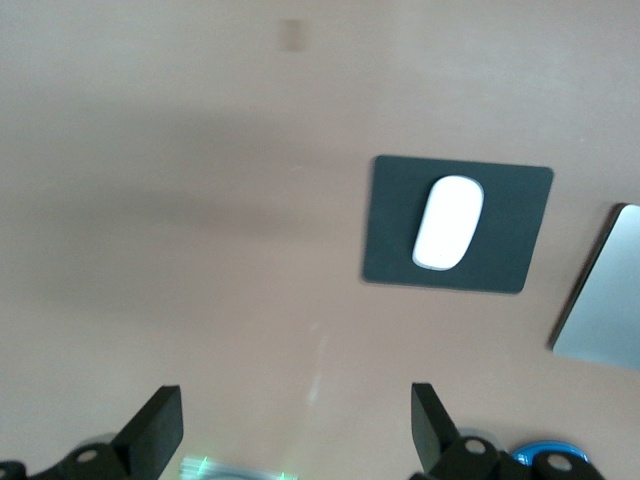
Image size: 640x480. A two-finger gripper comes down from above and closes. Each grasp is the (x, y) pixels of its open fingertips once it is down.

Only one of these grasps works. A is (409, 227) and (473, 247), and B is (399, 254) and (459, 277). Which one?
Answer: A

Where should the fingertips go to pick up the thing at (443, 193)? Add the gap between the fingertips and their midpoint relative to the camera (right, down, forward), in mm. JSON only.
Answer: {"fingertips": [[413, 216], [480, 229]], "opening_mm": 82, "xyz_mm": [147, -25, 458]}

